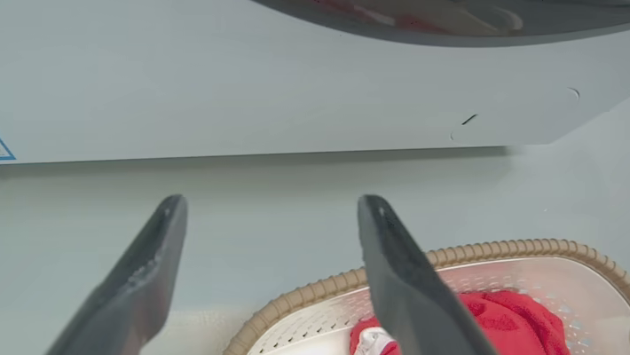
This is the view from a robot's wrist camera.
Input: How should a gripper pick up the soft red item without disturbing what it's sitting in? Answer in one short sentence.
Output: Pinch a loose fold of the fabric and lift it straight up, keeping clear of the rim.
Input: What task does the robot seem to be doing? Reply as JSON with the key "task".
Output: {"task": "handling laundry, probably moving clothes between a basket and a washing machine"}
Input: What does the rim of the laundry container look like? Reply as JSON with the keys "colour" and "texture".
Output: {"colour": "tan", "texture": "ridged, like twisted rope"}
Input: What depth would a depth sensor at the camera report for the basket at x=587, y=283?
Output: 29.9 centimeters
